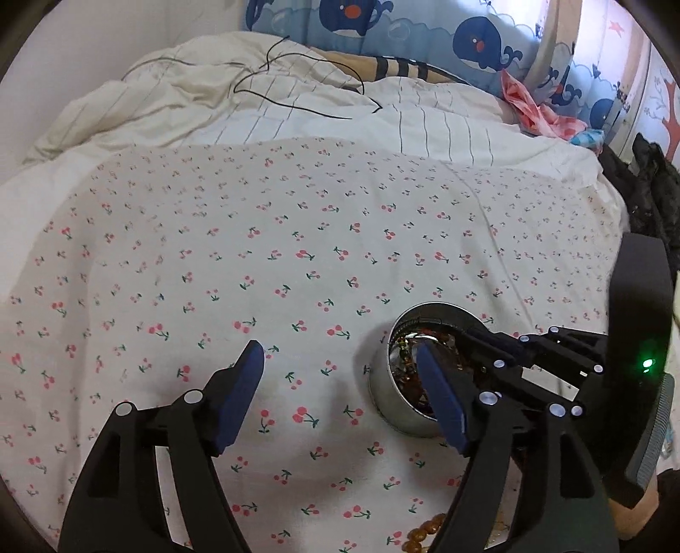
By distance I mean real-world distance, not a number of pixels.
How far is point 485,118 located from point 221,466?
3.161 ft

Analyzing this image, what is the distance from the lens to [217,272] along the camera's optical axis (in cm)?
22.5

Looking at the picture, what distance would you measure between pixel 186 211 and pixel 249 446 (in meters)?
0.27

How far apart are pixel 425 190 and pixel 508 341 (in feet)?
0.86

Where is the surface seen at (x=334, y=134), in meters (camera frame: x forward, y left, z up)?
(0.419, 0.006, 0.256)

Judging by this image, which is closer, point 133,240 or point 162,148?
point 133,240

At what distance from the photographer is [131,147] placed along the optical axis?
31.3 cm

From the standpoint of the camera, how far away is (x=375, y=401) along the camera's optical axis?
184 millimetres

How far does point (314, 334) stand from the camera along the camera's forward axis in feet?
0.69

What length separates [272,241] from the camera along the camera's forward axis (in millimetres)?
262

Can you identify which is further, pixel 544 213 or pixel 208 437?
pixel 544 213

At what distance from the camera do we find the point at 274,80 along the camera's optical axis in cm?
49.5

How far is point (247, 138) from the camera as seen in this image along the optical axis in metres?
0.41

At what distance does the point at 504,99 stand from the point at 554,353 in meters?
0.98

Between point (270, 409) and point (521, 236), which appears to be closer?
point (270, 409)

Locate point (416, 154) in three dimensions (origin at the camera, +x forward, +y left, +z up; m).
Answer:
(0.446, -0.149, 0.236)

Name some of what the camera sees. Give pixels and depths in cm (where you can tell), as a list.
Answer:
- tin (382, 383): 16.9 cm
- rumpled white striped duvet (297, 111): 47.1 cm
- thin black cable (305, 55)
- whale-print pillow (467, 38)

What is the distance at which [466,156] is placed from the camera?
46.2 cm
